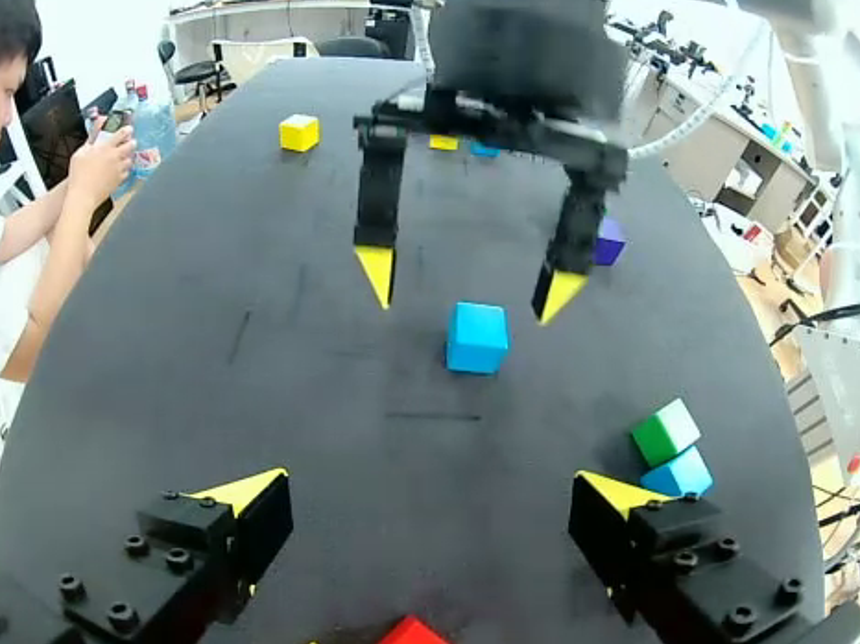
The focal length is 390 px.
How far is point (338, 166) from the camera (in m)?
0.351
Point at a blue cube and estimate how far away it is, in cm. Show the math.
Location: (478, 331)
Edges: (475, 371), (481, 305)
Apparent size = √((481 − 475)² + (371 − 305)²) = 66 px
Physical size ≈ 4.0 cm
Distance from the camera = focal length × physical size ÷ apparent size = 390 × 4.0 ÷ 66 = 23.6 cm
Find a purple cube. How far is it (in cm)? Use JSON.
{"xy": [609, 238], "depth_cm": 29.5}
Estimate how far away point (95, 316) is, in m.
0.216
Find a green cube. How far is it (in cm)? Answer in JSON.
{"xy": [667, 432], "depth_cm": 20.1}
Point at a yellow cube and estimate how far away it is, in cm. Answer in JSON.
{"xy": [298, 131], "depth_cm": 34.2}
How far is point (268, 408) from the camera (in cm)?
20.6
